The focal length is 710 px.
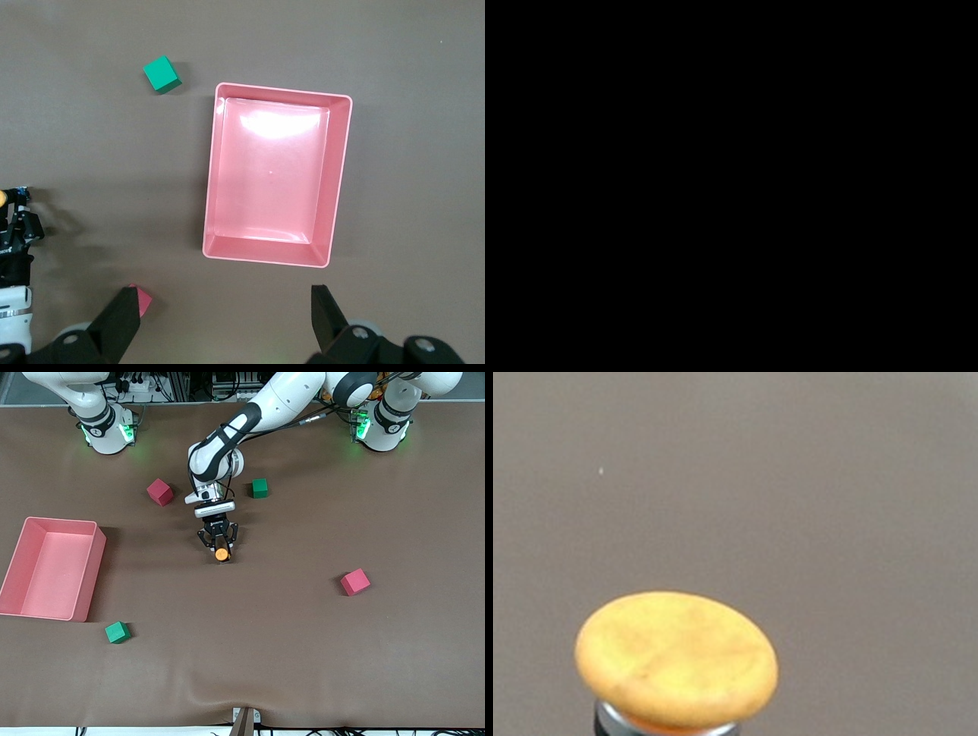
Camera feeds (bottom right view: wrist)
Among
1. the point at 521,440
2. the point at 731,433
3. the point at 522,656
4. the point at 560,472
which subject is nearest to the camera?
the point at 522,656

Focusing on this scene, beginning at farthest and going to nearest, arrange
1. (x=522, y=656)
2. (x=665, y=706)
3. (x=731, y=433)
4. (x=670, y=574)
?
1. (x=731, y=433)
2. (x=670, y=574)
3. (x=522, y=656)
4. (x=665, y=706)

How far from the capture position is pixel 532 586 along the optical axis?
26.9cm

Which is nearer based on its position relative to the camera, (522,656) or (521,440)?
(522,656)

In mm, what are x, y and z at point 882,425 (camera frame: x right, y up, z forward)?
(87, 76, 438)

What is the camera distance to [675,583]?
0.920 feet

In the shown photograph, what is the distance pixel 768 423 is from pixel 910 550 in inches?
5.45

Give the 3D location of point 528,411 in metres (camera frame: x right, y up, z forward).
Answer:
(-0.119, 0.082, 0.404)

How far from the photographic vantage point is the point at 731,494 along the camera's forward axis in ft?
1.137

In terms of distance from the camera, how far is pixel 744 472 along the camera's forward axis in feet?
1.210

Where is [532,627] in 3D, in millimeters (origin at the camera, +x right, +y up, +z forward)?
(-73, -26, 249)

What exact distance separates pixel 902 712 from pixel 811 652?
1.50 inches

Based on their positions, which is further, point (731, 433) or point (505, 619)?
point (731, 433)

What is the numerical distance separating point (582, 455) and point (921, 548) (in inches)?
6.89

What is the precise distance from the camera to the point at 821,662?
0.822 feet

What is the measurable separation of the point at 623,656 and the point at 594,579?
0.505 ft

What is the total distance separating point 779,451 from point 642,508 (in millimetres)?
99

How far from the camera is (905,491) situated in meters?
0.367

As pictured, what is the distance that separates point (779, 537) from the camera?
0.318 meters

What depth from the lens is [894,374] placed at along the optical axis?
0.519m

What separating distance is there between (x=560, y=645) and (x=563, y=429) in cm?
18.1

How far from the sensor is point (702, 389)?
460mm

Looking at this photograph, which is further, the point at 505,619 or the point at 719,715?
the point at 505,619
